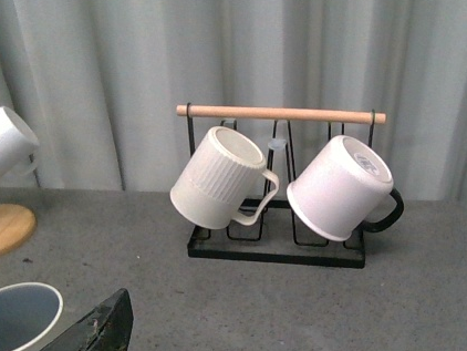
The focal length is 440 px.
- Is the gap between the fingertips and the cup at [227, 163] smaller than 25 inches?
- yes
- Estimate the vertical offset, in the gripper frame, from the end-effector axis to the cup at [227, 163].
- 5.3 inches down
